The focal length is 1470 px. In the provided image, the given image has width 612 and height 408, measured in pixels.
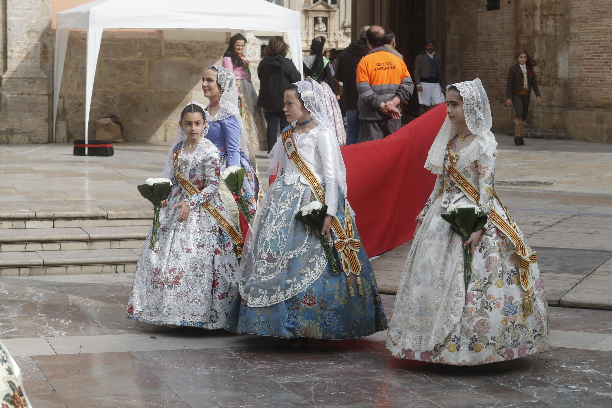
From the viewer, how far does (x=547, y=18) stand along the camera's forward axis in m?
32.2

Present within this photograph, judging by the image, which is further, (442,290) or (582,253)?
(582,253)

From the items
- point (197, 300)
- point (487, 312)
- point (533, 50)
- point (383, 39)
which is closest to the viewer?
point (487, 312)

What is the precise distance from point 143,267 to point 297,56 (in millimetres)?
13895

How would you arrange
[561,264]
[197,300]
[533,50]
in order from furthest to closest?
[533,50], [561,264], [197,300]

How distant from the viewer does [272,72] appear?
2108 cm

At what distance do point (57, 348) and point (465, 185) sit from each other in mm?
2677

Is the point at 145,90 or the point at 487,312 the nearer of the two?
the point at 487,312

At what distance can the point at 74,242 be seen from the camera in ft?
44.6

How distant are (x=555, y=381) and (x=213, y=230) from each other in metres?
2.74

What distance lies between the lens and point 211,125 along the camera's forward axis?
10355 millimetres

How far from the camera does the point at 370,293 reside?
356 inches

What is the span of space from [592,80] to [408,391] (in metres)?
24.8

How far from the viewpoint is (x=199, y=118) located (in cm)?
984

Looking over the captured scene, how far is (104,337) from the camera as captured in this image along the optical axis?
940cm

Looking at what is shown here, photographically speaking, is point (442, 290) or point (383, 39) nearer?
point (442, 290)

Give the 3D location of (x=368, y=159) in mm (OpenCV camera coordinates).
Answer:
(550, -388, 12817)

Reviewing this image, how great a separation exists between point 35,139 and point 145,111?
2184mm

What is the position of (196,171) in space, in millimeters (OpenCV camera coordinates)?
(-730, -217, 9793)

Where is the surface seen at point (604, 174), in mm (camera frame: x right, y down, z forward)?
(4444, -441, 21812)

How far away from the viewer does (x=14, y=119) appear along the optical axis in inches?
1032

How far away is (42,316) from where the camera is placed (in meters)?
10.2

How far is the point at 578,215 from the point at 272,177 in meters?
5.63
